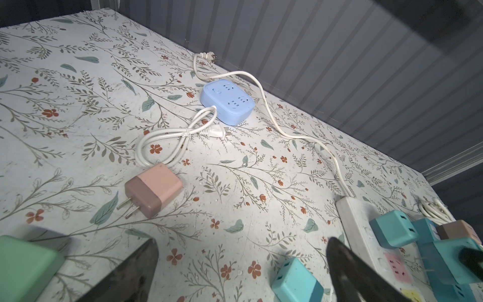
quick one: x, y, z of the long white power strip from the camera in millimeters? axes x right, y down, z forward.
(202, 100, 295)
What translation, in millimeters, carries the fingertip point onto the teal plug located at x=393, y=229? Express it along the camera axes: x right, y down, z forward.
(229, 59, 161)
